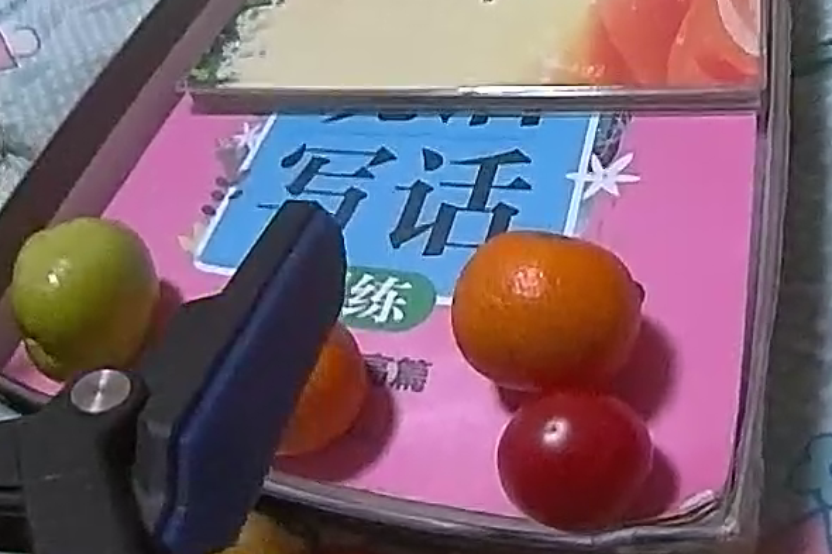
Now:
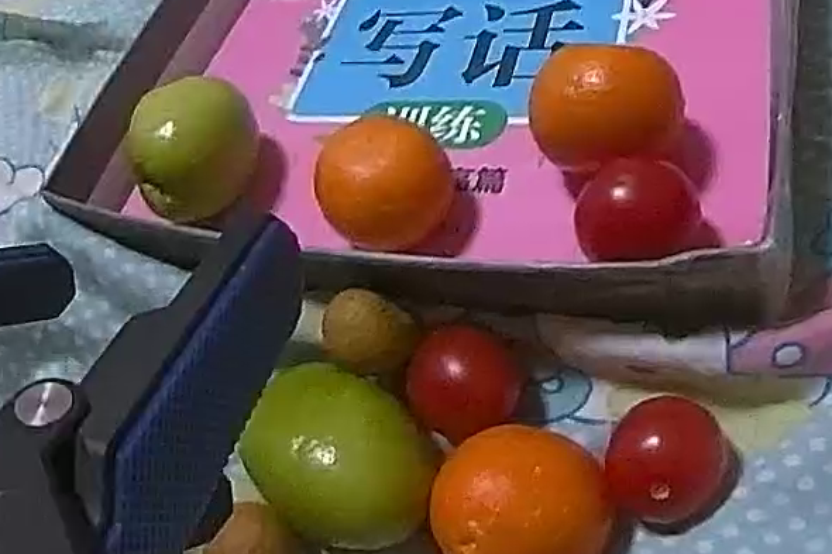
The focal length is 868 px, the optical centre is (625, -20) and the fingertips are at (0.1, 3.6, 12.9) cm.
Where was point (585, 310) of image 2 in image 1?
out of view
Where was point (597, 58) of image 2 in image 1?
[536, 254]
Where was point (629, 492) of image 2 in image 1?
out of view
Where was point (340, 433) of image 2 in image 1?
out of view
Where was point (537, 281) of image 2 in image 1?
[450, 531]
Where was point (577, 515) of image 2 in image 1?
out of view
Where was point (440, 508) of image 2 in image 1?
out of view
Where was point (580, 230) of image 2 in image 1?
[504, 471]
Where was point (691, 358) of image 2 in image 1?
out of view
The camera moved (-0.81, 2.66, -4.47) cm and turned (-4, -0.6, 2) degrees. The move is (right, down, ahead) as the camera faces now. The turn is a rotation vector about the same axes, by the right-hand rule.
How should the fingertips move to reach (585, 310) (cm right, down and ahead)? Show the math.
Same point in image 1: out of view, so can't triangulate
Depth by eye ≈ 19.5 cm
Right of the camera ≈ -0.9 cm
Down from the camera ≈ 7.8 cm
Offset = (right, down, depth) - fingertips = (-0.9, 7.8, 19.5) - (0.1, 3.6, 12.9) = (-1.0, 4.2, 6.6) cm
Is that point where the fingertips would close? no
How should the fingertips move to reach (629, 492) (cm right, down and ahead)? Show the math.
Same point in image 1: out of view, so can't triangulate
Depth by eye ≈ 16.2 cm
Right of the camera ≈ 0.1 cm
Down from the camera ≈ 10.9 cm
Offset = (right, down, depth) - fingertips = (0.1, 10.9, 16.2) - (0.1, 3.6, 12.9) = (0.0, 7.3, 3.3) cm
Is that point where the fingertips would close? no
